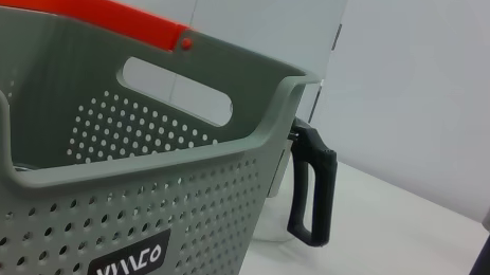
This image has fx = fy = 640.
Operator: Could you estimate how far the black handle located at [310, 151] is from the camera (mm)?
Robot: The black handle located at [310, 151] sits about 598 millimetres away.
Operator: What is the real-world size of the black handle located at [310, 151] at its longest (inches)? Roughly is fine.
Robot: Approximately 4 inches.
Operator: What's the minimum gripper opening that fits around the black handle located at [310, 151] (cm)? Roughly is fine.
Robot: Around 4 centimetres across.
